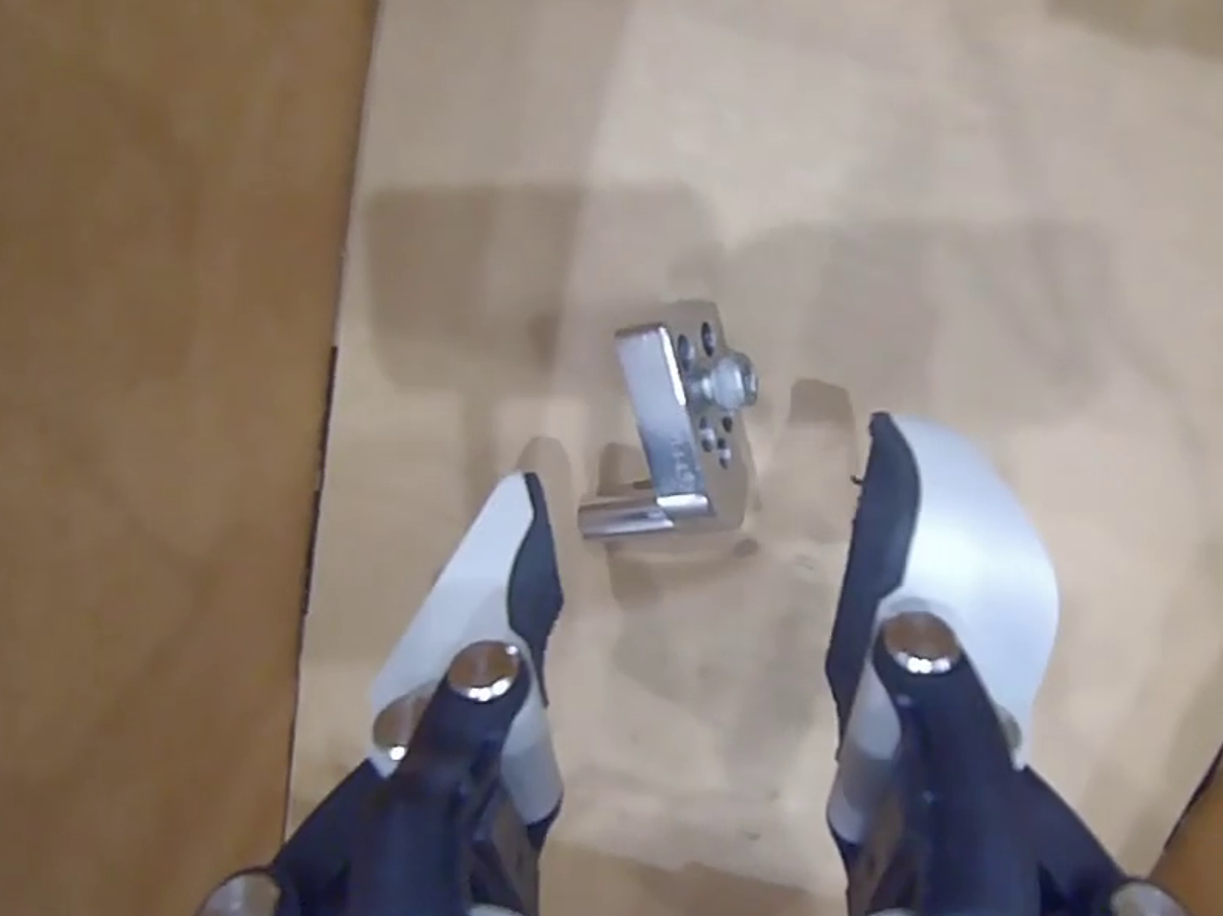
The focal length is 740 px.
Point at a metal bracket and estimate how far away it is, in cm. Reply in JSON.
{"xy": [683, 434], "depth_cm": 12.7}
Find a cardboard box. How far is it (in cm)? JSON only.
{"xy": [61, 157], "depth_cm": 7.9}
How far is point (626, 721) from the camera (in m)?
0.174
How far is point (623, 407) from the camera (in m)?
0.152
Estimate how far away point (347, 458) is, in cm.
15.8
